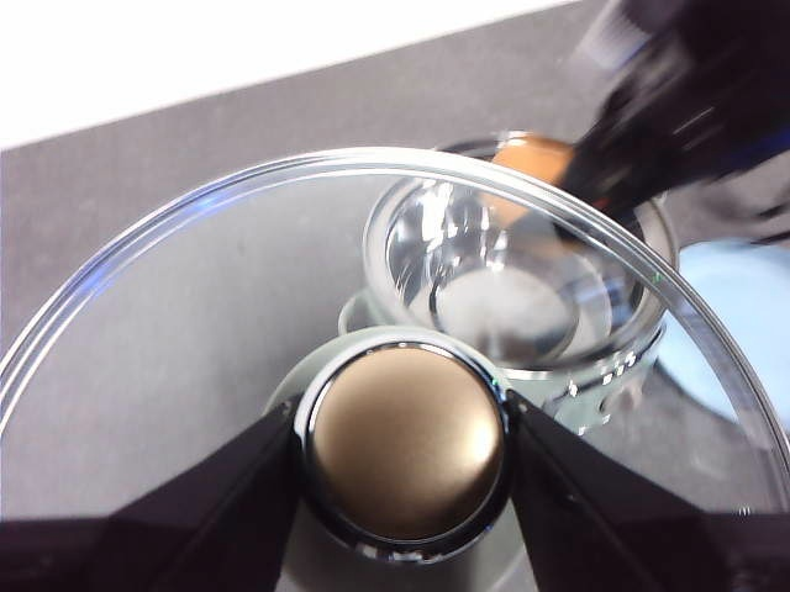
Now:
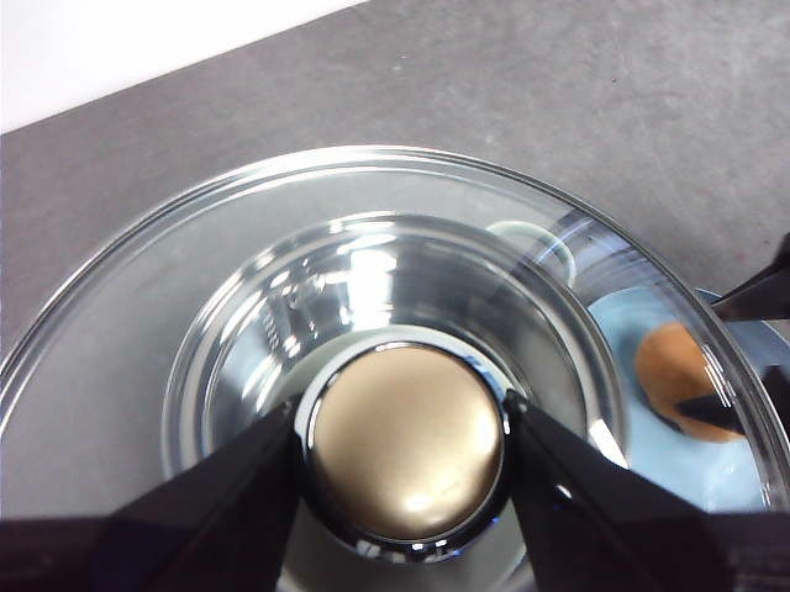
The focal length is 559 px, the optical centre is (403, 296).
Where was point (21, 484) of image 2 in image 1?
[252, 293]
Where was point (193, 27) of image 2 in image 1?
[405, 18]
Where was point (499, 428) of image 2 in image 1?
moved
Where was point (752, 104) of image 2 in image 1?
out of view
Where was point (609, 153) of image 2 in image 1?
hidden
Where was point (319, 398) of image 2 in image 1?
moved
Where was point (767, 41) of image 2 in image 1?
out of view
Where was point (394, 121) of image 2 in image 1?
[549, 99]
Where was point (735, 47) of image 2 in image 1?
out of view
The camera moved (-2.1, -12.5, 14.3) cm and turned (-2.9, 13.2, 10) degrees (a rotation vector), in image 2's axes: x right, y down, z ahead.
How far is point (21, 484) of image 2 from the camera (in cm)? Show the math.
Match in image 1: (252, 293)
Lens distortion: small
With the camera's turn undone = (252, 293) rotated by (2.9, -13.2, -10) degrees = (102, 304)
Parallax in y = 304 − 484 = -180 px
Pixels from centre = 304 − 296 = 8 px
Depth = (focal length × move down − pixels from centre × move ahead) / parallax = (559 × (-12.5) − 8 × 14.3) / (-180) = (-6987.5 − 114.4) / (-180) = -7101.9 / (-180) = 39.5 cm
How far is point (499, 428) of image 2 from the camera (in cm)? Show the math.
Match in image 1: it moved, so can't triangulate
Estimated depth ≈ 11.0 cm
